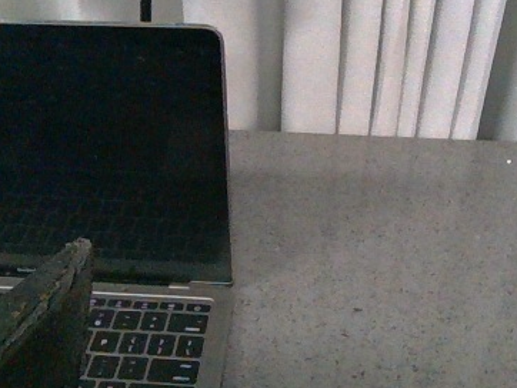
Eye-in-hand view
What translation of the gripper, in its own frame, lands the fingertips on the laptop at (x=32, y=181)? 17.0 centimetres to the left, 15.0 centimetres down, 23.3 centimetres forward
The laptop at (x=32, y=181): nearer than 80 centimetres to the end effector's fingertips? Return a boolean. true
